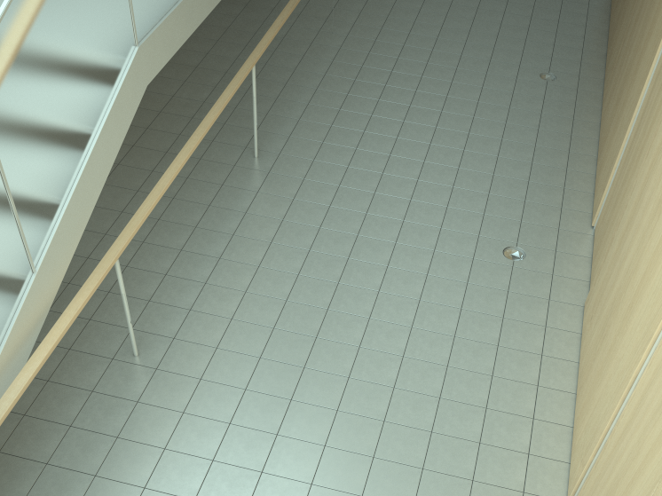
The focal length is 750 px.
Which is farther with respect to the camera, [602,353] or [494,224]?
[494,224]

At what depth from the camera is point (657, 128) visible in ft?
16.8

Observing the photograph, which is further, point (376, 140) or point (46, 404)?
point (376, 140)

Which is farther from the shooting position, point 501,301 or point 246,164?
point 246,164

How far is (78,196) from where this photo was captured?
453 cm

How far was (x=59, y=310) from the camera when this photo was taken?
565cm

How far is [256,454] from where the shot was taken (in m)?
4.64

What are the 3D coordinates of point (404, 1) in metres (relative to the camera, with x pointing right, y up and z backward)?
(0.88, 2.80, -10.39)

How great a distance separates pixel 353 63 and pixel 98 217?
3649 mm

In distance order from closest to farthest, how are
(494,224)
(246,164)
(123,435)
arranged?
1. (123,435)
2. (494,224)
3. (246,164)

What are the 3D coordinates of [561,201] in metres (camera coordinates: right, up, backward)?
(2.04, 0.38, -7.13)

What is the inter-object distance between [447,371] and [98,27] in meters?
2.95

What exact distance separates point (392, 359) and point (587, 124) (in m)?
4.04

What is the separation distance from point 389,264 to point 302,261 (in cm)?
69

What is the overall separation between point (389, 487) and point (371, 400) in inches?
29.0

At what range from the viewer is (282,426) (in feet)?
15.9

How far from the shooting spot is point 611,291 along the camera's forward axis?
16.5ft

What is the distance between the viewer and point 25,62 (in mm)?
3973

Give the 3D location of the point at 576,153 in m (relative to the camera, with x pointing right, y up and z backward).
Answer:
(2.33, 0.84, -7.80)

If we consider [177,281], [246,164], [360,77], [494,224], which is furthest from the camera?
[360,77]

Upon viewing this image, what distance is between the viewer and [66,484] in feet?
14.4

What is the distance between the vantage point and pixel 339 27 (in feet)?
31.9

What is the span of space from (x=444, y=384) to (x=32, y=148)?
9.49 ft
